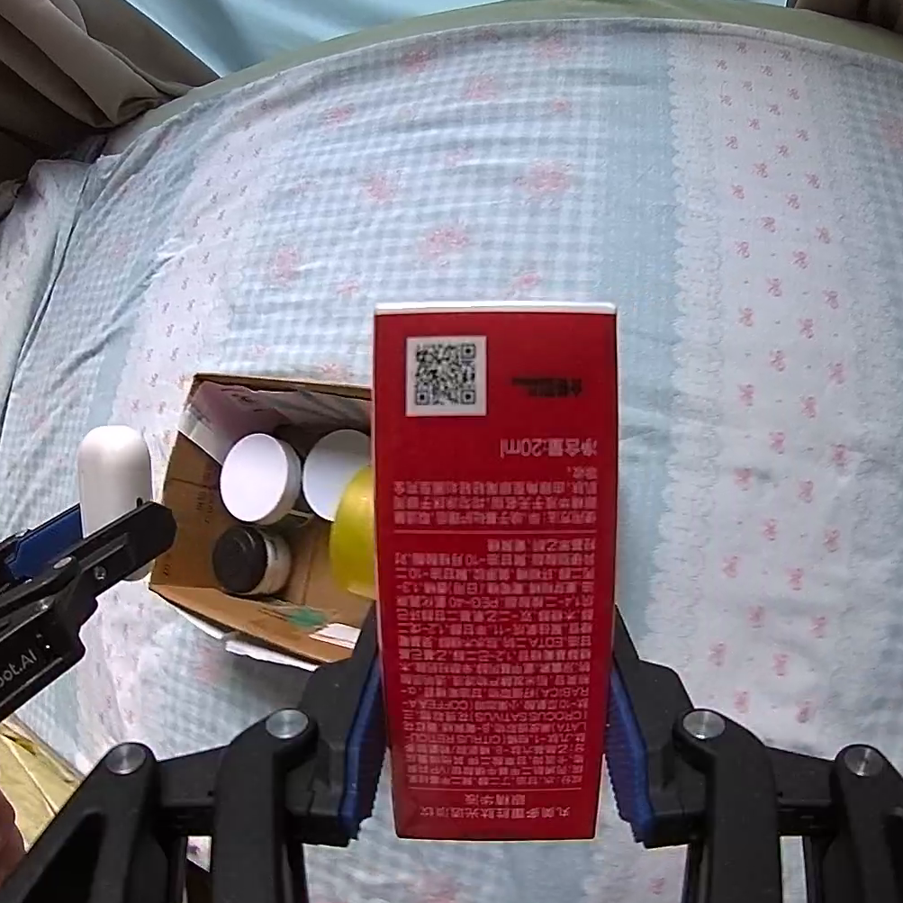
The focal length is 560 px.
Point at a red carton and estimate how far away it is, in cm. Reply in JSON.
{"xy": [496, 403], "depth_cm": 8.9}
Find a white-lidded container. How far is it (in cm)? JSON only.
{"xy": [261, 472], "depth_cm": 40.4}
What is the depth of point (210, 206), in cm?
56.9
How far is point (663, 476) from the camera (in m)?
0.380
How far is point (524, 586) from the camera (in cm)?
9.1
